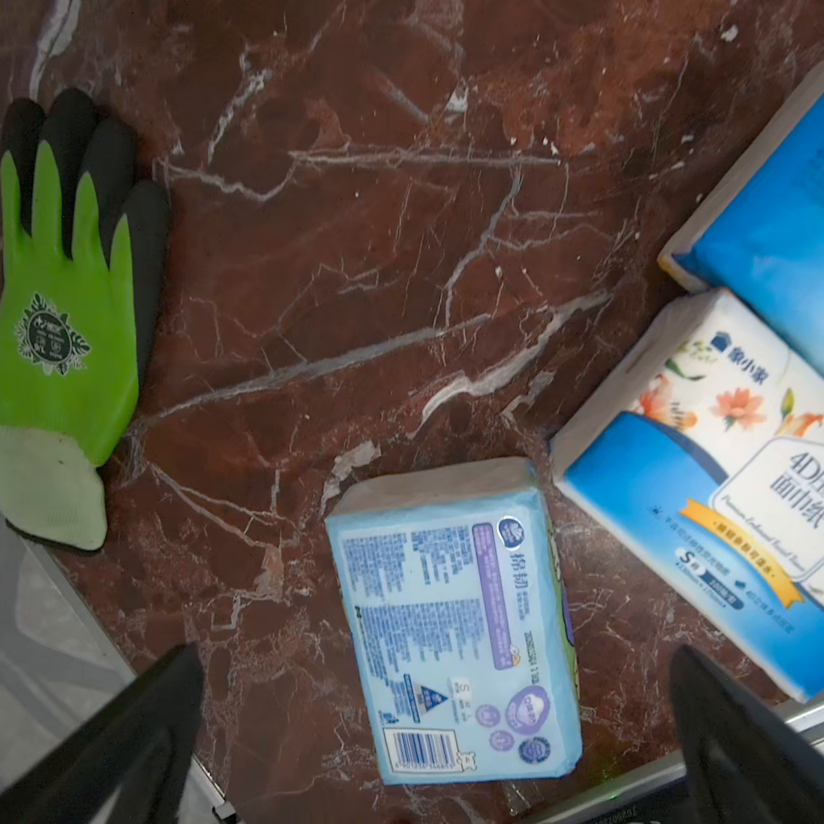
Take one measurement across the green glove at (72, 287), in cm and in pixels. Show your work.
Actual size ≈ 23.9 cm
Edges: (44, 538), (93, 105)
Size in the image = √((93 − 44)² + (538 − 105)²) = 436 px
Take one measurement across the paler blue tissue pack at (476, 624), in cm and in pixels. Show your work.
Actual size ≈ 10.1 cm
Edges: (355, 649), (565, 606)
Size in the image = √((565 − 355)² + (649 − 606)²) = 214 px
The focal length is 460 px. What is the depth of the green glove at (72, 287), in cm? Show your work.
Depth = focal length × actual size ÷ size in the image = 460 × 23.9 ÷ 436 = 25.2 cm
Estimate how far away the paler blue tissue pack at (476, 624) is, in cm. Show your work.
Depth = focal length × actual size ÷ size in the image = 460 × 10.1 ÷ 214 = 21.7 cm
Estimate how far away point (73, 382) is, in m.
0.271
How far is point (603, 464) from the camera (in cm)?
17.7
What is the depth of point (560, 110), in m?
0.222
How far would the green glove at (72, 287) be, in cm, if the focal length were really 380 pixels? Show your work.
Depth = focal length × actual size ÷ size in the image = 380 × 23.9 ÷ 436 = 20.8 cm
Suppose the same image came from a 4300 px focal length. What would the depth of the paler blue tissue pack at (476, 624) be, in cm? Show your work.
Depth = focal length × actual size ÷ size in the image = 4300 × 10.1 ÷ 214 = 202.9 cm
